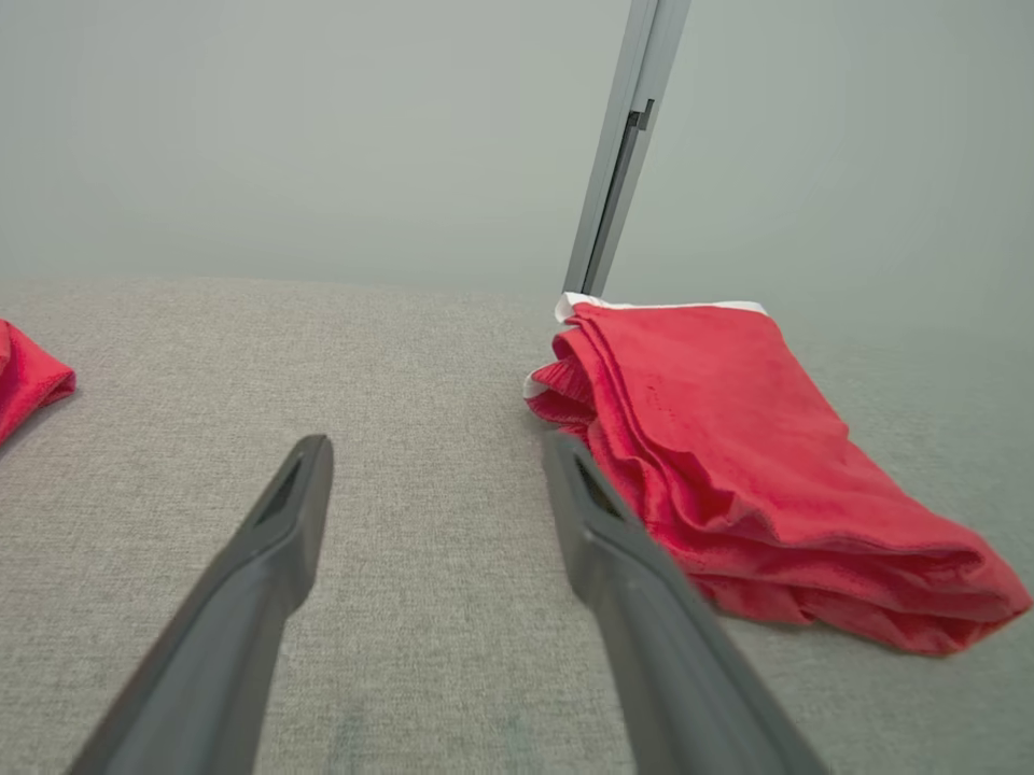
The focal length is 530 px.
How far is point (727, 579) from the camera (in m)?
0.18
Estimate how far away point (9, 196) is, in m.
0.60
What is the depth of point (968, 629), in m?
0.18
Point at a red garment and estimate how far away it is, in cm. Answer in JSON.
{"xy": [798, 536], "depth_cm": 16.4}
